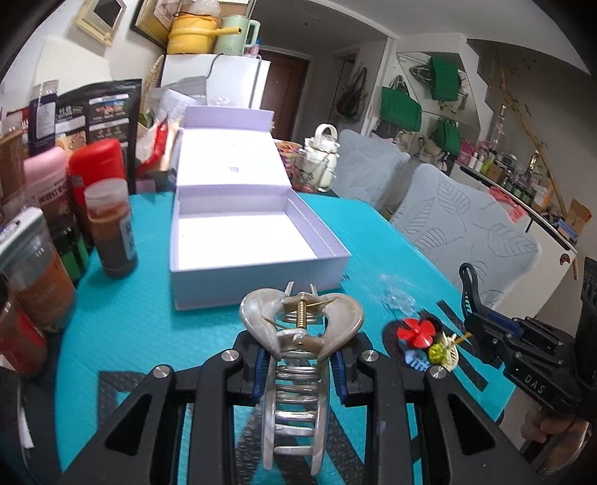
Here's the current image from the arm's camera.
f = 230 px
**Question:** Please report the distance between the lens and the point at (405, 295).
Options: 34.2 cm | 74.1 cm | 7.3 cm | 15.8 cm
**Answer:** 34.2 cm

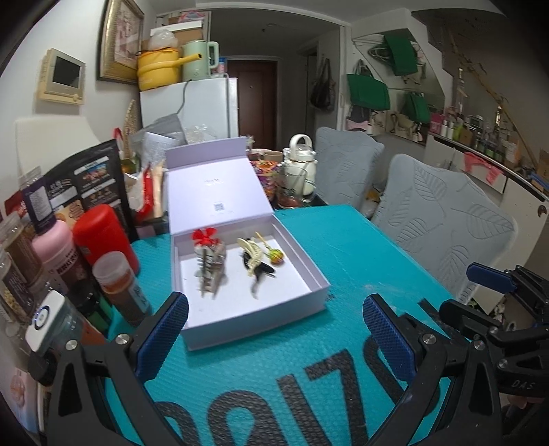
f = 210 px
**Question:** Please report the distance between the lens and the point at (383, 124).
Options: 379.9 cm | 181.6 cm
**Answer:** 181.6 cm

